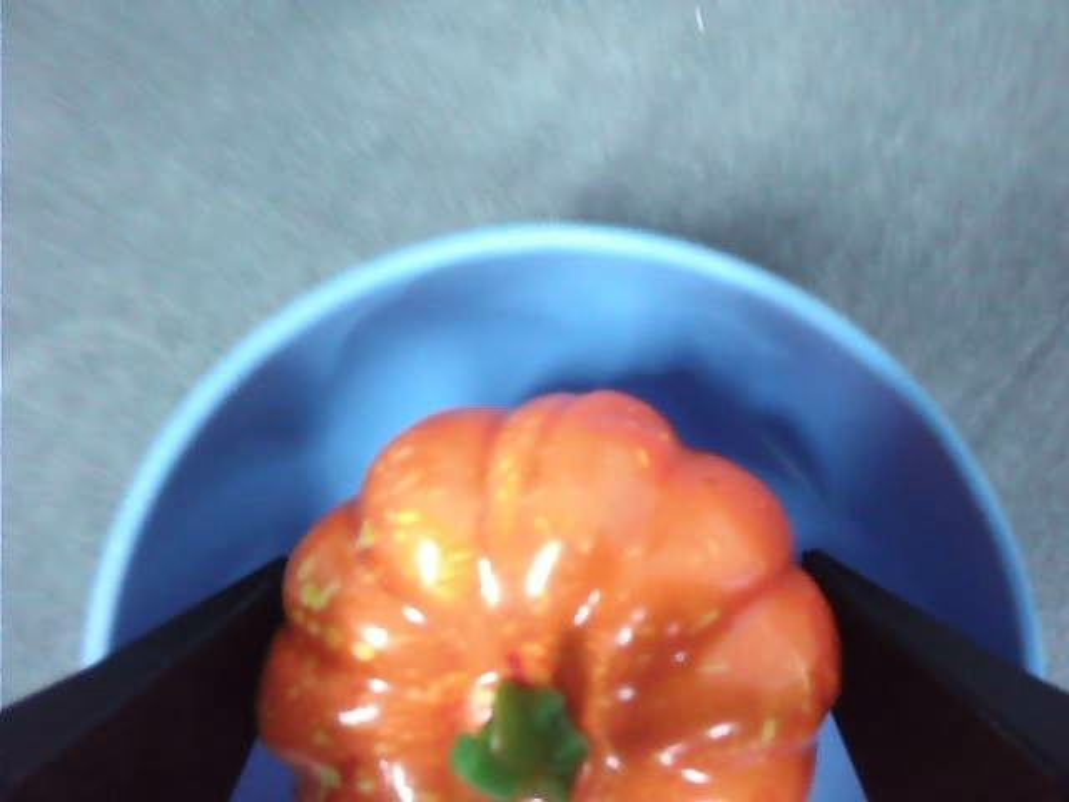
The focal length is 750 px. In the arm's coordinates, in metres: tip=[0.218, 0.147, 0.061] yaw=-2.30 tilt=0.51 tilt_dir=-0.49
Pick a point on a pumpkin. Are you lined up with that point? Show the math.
Pumpkin: at (552, 585)
Where the gripper would land: (553, 579)
Gap right in the image: about 0.004 m
Gap up in the image: about 0.004 m
Image right, in the arm's axes = (cos(yaw), sin(yaw)) = (cos(-2.30), sin(-2.30)) = (-0.666, -0.746)
Image up, in the arm's axes = (-sin(yaw), cos(yaw)) = (0.746, -0.666)
Move = gap right * image right + gap up * image up = 0.004 * (-0.666, -0.746) + 0.004 * (0.746, -0.666) = (0.000, -0.006) m
Target = tip + move = (0.218, 0.147) + (0.000, -0.006) = (0.218, 0.141) m
Length of the move = sqrt(0.000^2 + (-0.006)^2) = 0.006 m
Lined up (within 0.02 m)? 0.006 < 0.02, so yes
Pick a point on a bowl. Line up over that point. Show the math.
Bowl: at (552, 319)
Where the gripper would land: (553, 579)
Gap right in the image: about -0.002 m
Gap up in the image: about 0.044 m
Image right, in the arm's axes = (cos(yaw), sin(yaw)) = (cos(-2.30), sin(-2.30)) = (-0.666, -0.746)
Image up, in the arm's axes = (-sin(yaw), cos(yaw)) = (0.746, -0.666)
Move = gap right * image right + gap up * image up = -0.002 * (-0.666, -0.746) + 0.044 * (0.746, -0.666) = (0.034, -0.028) m
Target = tip + move = (0.218, 0.147) + (0.034, -0.028) = (0.252, 0.119) m
Length of the move = sqrt(0.034^2 + (-0.028)^2) = 0.044 m
Already lined up (within 0.02 m)? 0.044 >= 0.02, so no
